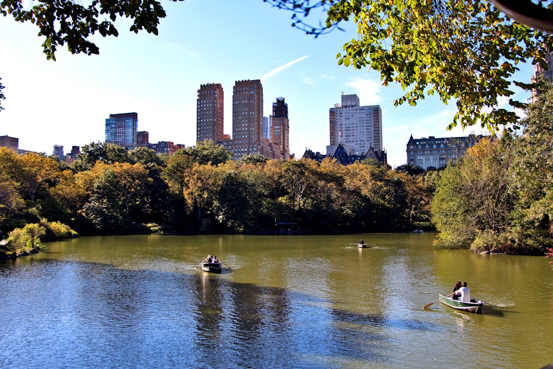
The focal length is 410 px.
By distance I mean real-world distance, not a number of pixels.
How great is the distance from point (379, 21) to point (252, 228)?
171 feet

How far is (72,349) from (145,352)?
209 cm

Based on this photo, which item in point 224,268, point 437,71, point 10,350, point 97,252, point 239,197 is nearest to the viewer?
point 437,71

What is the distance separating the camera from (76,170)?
207ft

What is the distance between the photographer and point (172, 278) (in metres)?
21.7

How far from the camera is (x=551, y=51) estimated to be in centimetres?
583

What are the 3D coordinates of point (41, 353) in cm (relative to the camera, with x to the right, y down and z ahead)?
(-637, 458, 1112)

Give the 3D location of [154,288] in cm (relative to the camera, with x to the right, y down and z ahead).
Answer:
(-572, 485, 1920)

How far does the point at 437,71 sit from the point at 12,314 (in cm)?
1586

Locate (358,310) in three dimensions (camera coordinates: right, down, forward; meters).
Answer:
(3.06, 4.68, 15.33)

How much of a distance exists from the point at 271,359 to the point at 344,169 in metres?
57.5

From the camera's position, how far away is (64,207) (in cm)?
4847

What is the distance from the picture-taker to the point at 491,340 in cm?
1216

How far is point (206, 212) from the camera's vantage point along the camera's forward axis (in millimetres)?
58719

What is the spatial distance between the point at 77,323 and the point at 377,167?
63.8 metres

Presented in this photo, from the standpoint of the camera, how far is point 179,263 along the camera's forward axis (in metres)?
27.2

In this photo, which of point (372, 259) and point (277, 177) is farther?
point (277, 177)

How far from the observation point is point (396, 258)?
99.2 ft

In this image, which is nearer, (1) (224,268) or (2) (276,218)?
(1) (224,268)

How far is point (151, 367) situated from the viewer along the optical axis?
33.7ft

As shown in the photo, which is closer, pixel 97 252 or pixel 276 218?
pixel 97 252

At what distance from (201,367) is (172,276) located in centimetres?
1276

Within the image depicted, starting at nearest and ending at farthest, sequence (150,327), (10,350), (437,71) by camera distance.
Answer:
(437,71) < (10,350) < (150,327)
